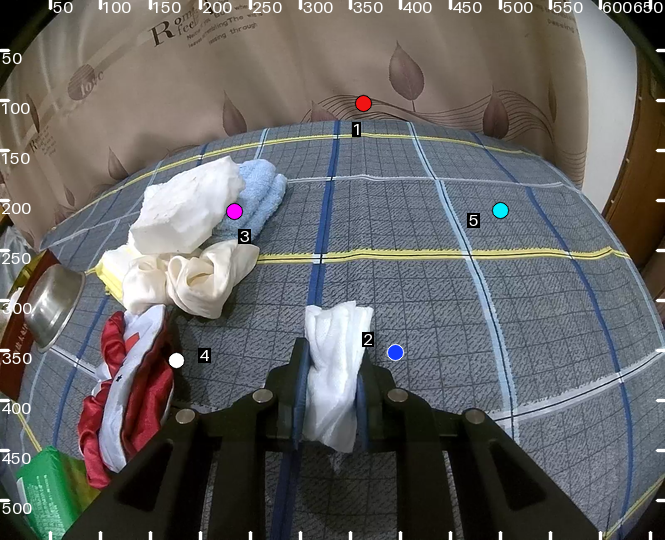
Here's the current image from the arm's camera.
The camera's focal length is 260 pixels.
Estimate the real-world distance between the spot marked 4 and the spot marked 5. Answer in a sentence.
The 3D distance between the spot marked 4 and the spot marked 5 comes to 0.273m.

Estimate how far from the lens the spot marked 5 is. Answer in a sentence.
The camera sees the spot marked 5 at a depth of 0.184m.

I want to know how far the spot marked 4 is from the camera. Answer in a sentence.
Relative to the camera, the spot marked 4 sits at a depth of 0.128m.

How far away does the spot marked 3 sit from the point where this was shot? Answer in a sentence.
The distance from the camera to the spot marked 3 comes out to 0.163m.

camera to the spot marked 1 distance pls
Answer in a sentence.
Looking through the camera, the spot marked 1 is about 0.305m away.

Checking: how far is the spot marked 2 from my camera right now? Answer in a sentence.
Relative to the camera, the spot marked 2 sits at a depth of 0.123m.

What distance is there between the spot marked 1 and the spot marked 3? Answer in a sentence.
A string stretched from the spot marked 1 to the spot marked 3 would measure 0.278m.

